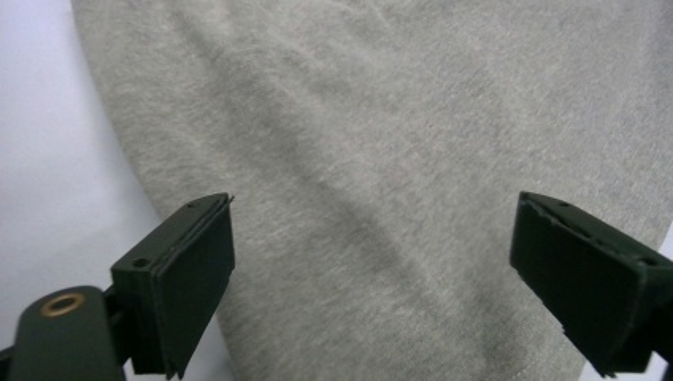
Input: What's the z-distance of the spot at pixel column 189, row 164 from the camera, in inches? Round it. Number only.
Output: 5
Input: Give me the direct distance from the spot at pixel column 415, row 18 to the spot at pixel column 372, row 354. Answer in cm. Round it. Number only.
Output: 19
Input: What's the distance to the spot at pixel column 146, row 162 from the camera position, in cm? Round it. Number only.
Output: 14
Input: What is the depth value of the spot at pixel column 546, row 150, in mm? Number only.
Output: 188
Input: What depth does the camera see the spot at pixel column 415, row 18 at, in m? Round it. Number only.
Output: 0.21
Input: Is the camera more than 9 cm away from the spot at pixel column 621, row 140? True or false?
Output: True.
